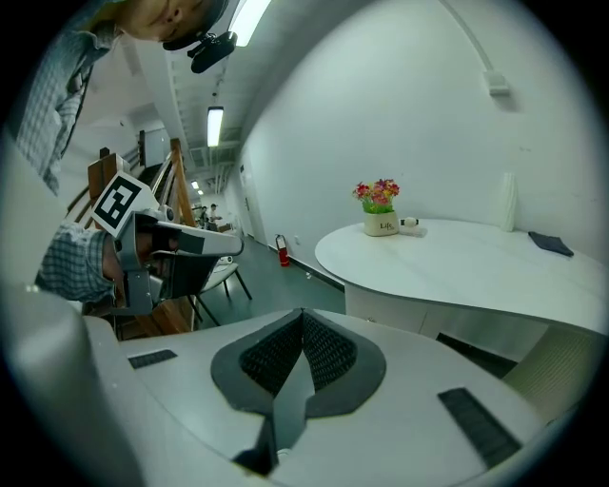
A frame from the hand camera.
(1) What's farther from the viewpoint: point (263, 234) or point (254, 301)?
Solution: Point (263, 234)
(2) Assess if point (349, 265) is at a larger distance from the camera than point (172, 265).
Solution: Yes
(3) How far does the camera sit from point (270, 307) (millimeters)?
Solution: 1262 mm
